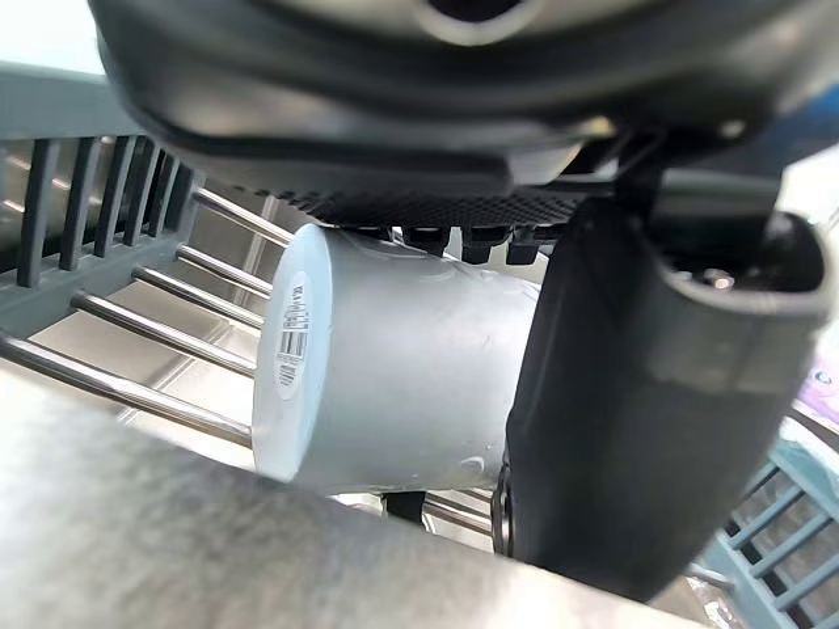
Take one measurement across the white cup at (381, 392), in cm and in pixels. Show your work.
Physical size ≈ 5.3 cm
Edge pixels: (360, 491), (414, 249)
Apparent size = √((414 − 360)² + (491 − 249)²) = 248 px
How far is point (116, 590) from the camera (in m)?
0.031
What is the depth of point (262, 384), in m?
0.096
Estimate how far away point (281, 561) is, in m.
0.038
